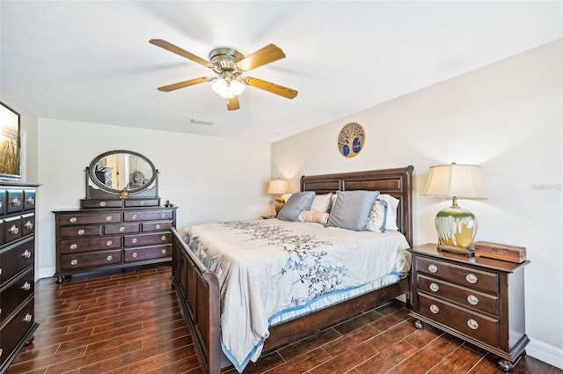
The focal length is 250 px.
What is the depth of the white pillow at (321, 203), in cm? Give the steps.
Edges: (311, 205), (331, 205)
Physical span ≈ 28.8 cm
Span in the image = 331 - 311 = 20 px
Distance from the camera = focal length * physical span / span in the image = 250 * 28.8 / 20 = 360.0 cm
